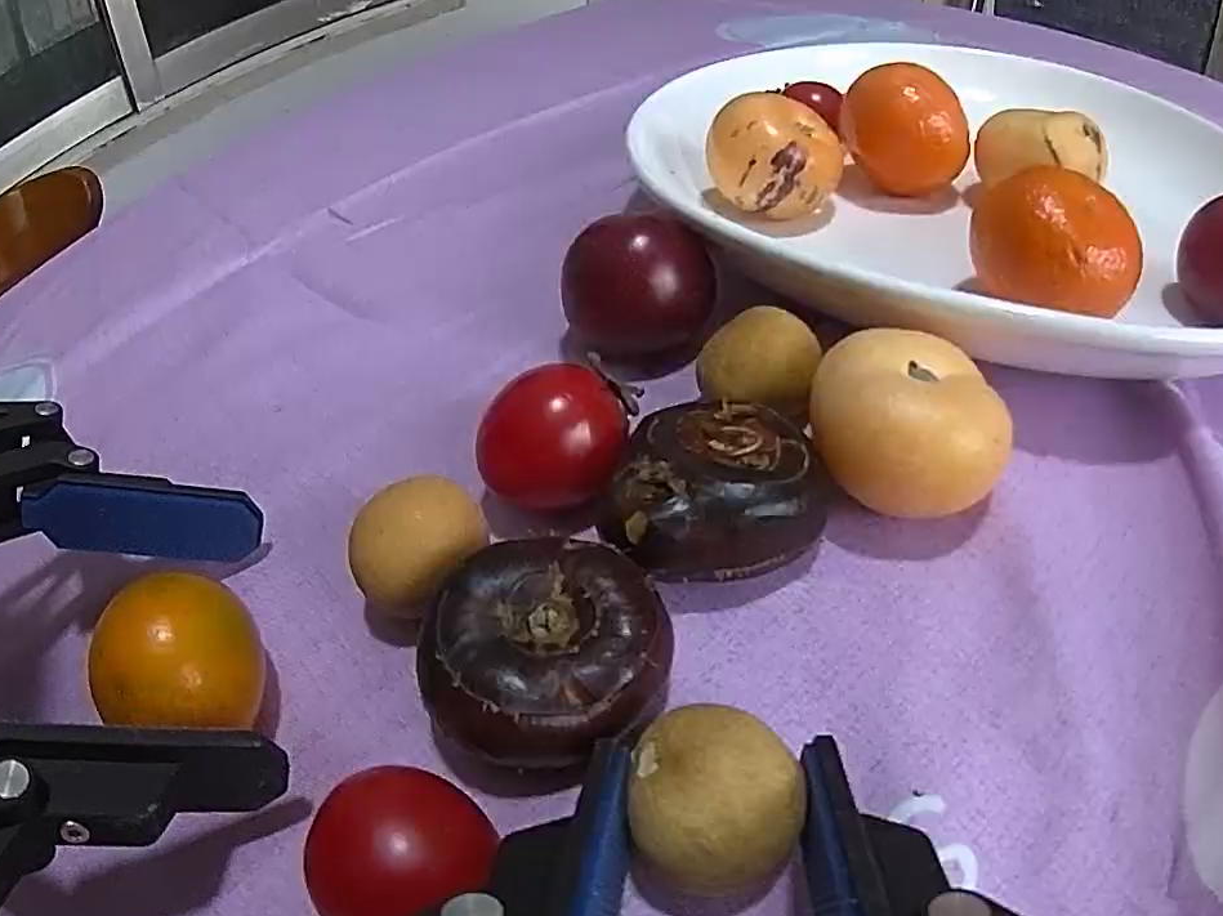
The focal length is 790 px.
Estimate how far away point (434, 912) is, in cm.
7.7
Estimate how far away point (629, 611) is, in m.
0.131
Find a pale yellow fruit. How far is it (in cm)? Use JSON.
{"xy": [911, 423], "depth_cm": 14.6}
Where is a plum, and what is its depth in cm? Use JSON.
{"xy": [639, 280], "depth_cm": 18.8}
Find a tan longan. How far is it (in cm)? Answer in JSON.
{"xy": [717, 798], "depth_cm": 10.6}
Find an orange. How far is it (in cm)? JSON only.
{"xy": [174, 649], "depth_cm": 11.8}
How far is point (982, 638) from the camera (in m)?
0.147
